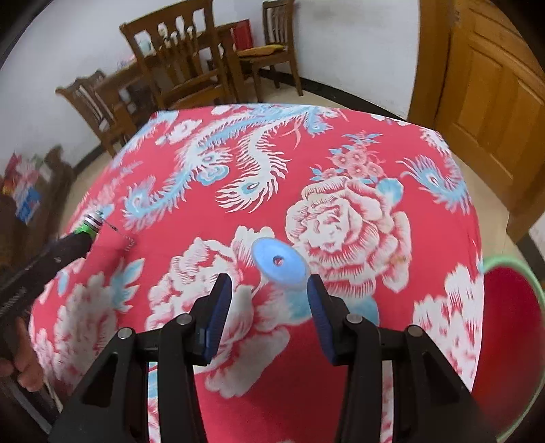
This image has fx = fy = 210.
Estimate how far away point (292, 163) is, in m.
0.216
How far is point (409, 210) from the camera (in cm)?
16.2
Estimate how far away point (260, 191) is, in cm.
20.0
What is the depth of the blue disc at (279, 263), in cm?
16.2
